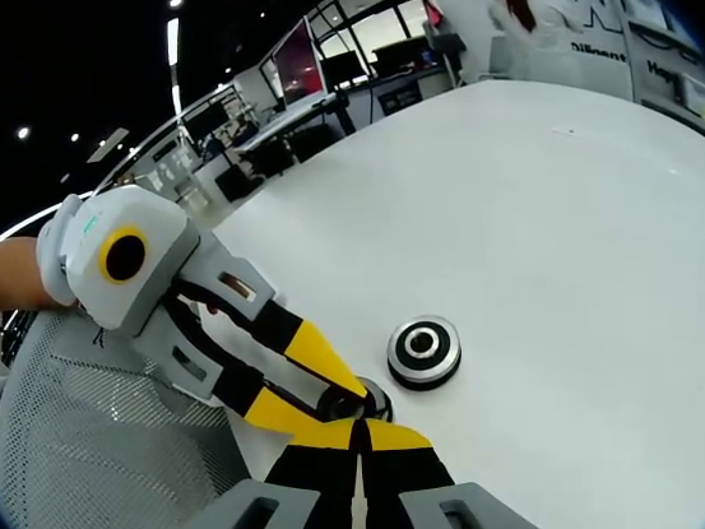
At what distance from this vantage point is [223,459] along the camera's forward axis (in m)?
0.152

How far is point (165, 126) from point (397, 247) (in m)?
5.710

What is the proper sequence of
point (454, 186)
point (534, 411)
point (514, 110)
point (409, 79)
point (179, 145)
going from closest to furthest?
point (534, 411)
point (454, 186)
point (514, 110)
point (409, 79)
point (179, 145)

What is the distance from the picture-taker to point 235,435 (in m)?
0.160

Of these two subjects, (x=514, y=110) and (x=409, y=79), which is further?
(x=409, y=79)

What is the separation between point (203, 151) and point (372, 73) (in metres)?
2.459

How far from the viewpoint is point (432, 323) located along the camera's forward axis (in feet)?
0.498

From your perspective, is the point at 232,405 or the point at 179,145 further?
the point at 179,145

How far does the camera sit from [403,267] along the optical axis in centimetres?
22.0

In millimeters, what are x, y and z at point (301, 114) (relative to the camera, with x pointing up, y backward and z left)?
(361, -567, 123)

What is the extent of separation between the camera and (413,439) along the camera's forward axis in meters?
0.079

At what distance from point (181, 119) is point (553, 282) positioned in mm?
5778

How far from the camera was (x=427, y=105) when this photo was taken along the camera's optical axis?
24.29 inches

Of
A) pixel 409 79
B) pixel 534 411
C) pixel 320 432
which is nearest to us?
pixel 320 432

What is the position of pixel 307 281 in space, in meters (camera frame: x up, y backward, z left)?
(-0.016, -0.254, 0.042)

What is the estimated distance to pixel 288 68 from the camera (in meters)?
0.644

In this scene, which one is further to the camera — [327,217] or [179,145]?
[179,145]

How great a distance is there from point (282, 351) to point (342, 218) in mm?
210

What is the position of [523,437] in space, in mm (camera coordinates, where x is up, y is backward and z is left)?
(-88, -98, -89)

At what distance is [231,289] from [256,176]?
3.675 m

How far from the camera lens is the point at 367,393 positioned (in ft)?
0.443

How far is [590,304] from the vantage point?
127 millimetres
